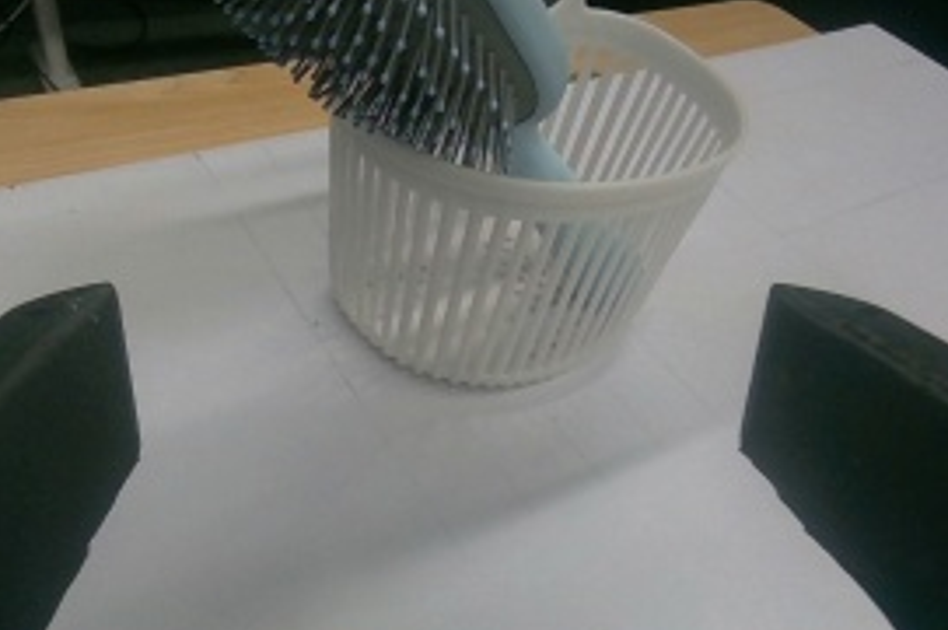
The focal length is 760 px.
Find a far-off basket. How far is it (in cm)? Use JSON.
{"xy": [491, 267], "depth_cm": 22.7}
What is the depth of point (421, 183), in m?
0.210
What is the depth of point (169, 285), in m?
0.290
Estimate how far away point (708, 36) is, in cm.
55.6
